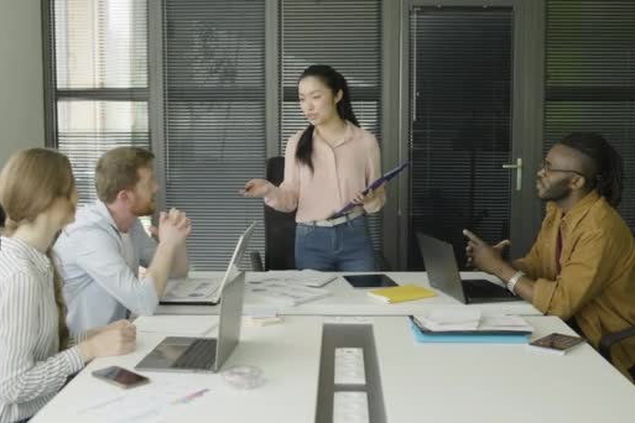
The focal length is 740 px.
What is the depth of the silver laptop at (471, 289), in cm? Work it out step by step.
Endpoints: (418, 232), (505, 301)
Physical size ~ 38.5 cm
Size in pixels = sqrt((505 - 418)**2 + (301 - 232)**2) = 111 px
Depth = focal length * physical size / size in pixels = 740 * 38.5 / 111 = 256.7 cm
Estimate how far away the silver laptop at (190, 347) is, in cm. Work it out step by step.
Endpoints: (136, 368), (245, 275)
Physical size ~ 35.9 cm
Size in pixels = sqrt((245 - 136)**2 + (368 - 275)**2) = 143 px
Depth = focal length * physical size / size in pixels = 740 * 35.9 / 143 = 185.8 cm
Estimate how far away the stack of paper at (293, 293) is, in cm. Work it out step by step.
Endpoints: (248, 290), (329, 292)
Physical size ~ 28.4 cm
Size in pixels = sqrt((329 - 248)**2 + (292 - 290)**2) = 81 px
Depth = focal length * physical size / size in pixels = 740 * 28.4 / 81 = 259.5 cm
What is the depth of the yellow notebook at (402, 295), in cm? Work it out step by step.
Endpoints: (375, 297), (432, 289)
Physical size ~ 19.9 cm
Size in pixels = sqrt((432 - 375)**2 + (297 - 289)**2) = 58 px
Depth = focal length * physical size / size in pixels = 740 * 19.9 / 58 = 253.9 cm
